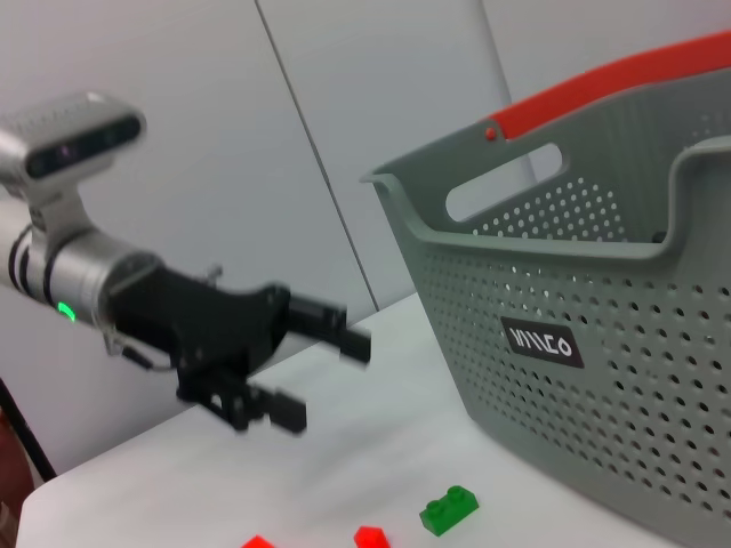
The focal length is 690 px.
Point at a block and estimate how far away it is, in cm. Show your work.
Location: (446, 513)
Endpoints: (425, 526), (471, 492)
Apparent size = sqrt((471 - 425)^2 + (526 - 492)^2) = 57 px
Actual size: about 3.4 cm
Distance = focal length * actual size / apparent size = 690 * 3.4 / 57 = 41.2 cm
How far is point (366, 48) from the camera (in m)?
0.774
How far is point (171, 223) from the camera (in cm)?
73.6
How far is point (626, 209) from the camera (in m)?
0.558
